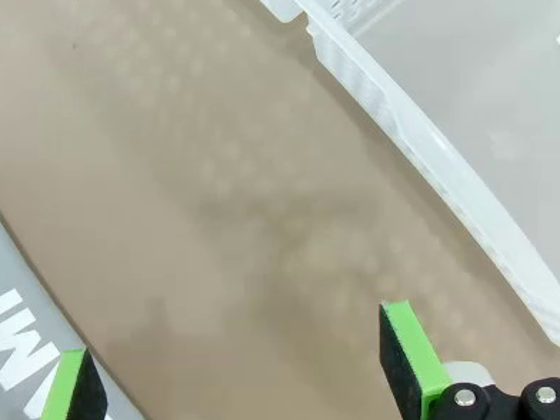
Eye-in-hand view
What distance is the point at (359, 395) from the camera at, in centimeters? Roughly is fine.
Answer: 24
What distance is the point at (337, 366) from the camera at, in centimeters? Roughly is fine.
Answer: 24
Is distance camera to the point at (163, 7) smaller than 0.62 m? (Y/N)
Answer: Y.
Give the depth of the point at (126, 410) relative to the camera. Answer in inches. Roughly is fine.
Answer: 9
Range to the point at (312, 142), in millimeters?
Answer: 249
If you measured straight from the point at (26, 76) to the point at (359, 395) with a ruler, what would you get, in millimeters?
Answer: 242
